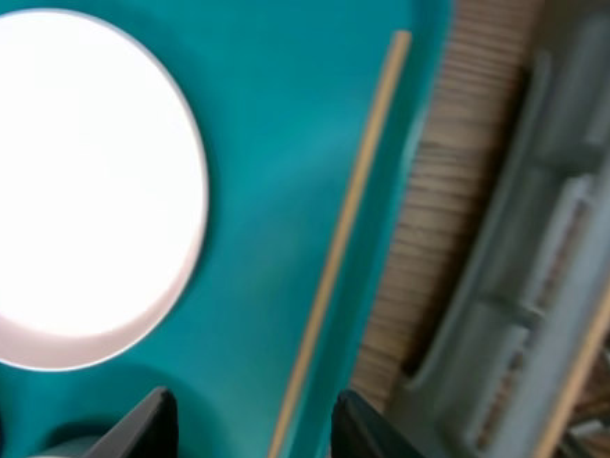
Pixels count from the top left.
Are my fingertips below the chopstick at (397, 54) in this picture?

yes

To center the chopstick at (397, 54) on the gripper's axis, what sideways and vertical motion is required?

6.8 cm to the right / 6.6 cm up

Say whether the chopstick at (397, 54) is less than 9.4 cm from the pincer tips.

no

